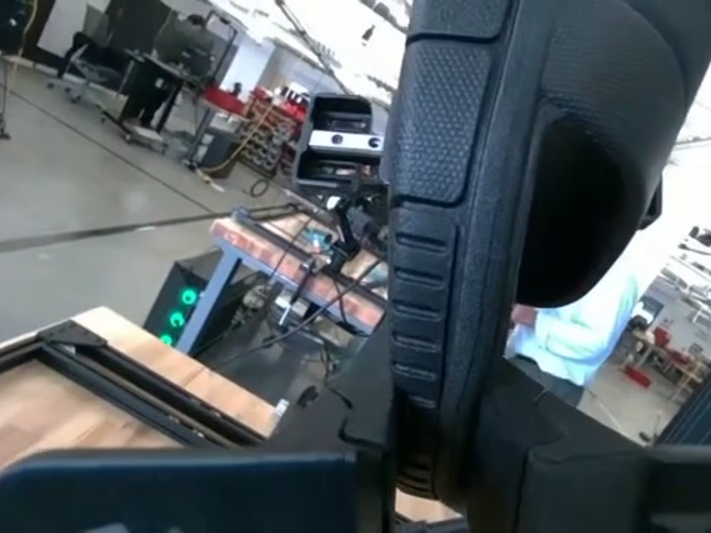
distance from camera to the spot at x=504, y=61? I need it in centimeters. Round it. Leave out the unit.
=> 6
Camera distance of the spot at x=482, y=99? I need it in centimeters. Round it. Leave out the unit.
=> 6
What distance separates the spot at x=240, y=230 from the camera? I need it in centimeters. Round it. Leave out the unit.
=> 193
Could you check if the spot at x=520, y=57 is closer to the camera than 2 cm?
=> No
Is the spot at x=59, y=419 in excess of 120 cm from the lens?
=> No
